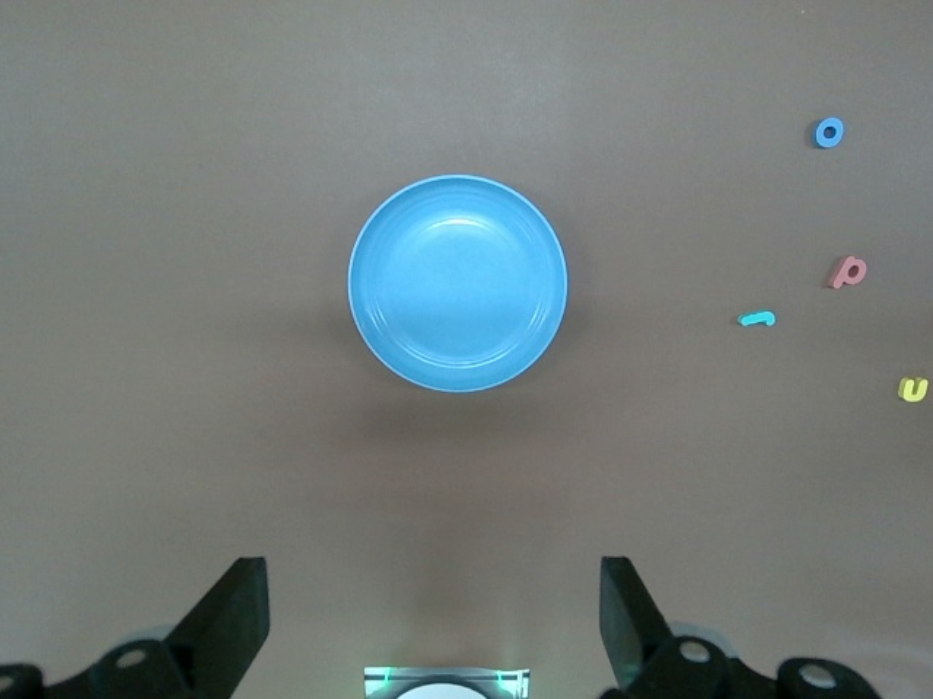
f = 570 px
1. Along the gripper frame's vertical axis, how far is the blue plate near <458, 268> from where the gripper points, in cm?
Up: 11.1 centimeters
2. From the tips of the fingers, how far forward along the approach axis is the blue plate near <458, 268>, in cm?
37.2 centimeters
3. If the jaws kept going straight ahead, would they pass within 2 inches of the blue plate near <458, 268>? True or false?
False
